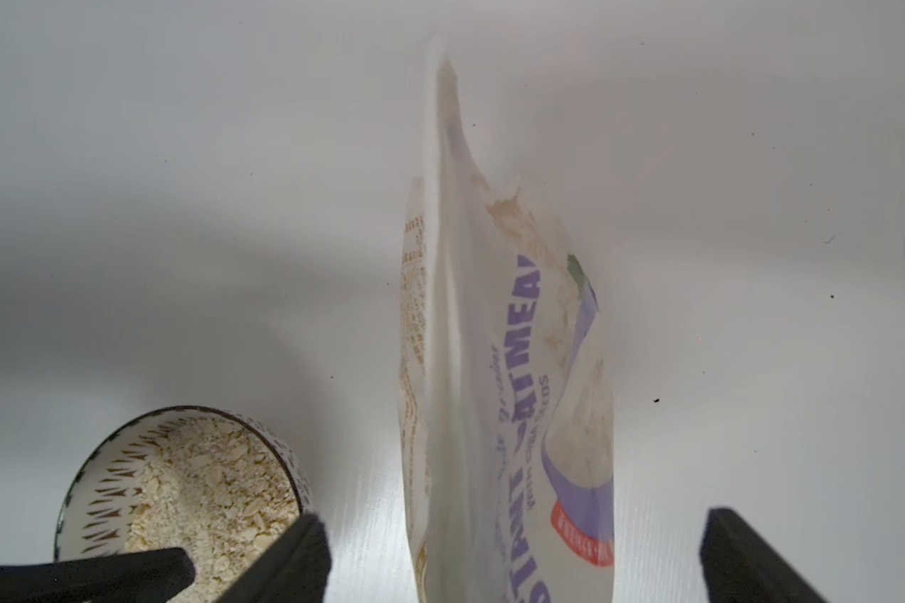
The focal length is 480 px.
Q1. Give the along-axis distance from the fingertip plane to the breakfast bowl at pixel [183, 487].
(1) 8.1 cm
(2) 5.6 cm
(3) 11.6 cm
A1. 3

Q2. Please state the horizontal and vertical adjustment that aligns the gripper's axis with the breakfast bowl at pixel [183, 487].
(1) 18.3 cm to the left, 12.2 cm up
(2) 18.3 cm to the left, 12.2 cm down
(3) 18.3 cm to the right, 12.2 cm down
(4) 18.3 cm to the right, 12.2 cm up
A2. 2

